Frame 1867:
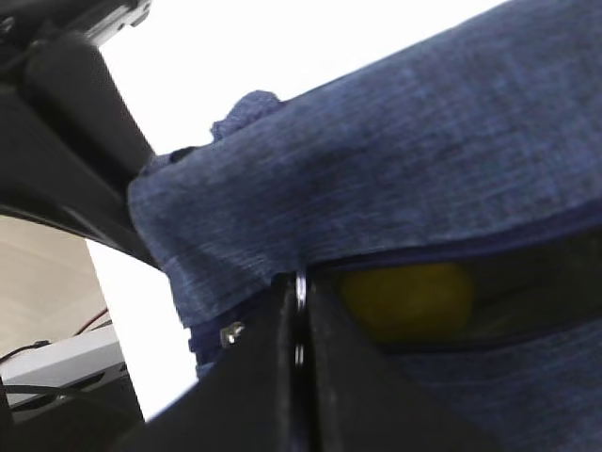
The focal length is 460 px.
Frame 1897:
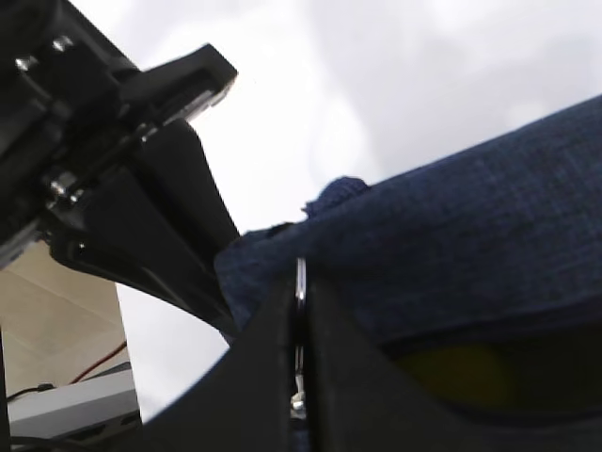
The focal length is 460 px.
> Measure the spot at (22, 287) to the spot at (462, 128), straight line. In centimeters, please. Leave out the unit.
137.2
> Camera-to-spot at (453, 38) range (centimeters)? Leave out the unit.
41.1
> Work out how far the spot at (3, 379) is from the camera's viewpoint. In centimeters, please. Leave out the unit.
47.5
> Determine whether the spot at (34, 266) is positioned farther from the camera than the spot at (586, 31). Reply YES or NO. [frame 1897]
YES.
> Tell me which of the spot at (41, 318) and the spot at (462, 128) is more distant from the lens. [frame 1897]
spot at (41, 318)
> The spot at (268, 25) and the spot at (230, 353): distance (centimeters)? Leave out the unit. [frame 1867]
35.8
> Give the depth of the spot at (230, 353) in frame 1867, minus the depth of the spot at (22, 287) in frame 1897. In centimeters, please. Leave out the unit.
-125.2
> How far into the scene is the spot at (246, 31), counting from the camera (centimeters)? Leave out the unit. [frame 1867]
39.5
